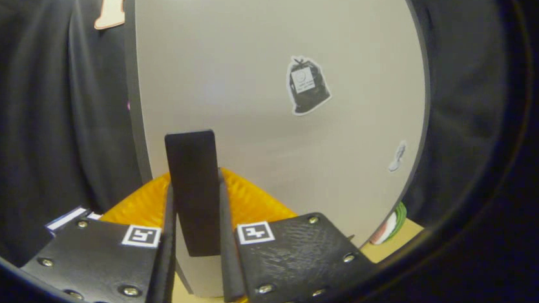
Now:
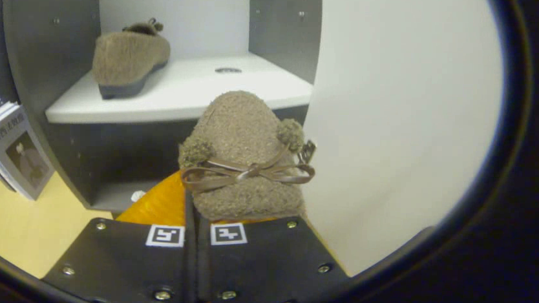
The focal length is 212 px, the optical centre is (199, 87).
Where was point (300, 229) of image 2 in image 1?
on the gripper
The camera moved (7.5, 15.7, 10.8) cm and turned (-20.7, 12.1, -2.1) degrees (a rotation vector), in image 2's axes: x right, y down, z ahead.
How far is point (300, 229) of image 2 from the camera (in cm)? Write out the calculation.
In image 1: it moves with the camera, so can't triangulate
Estimated depth ≈ 6.2 cm
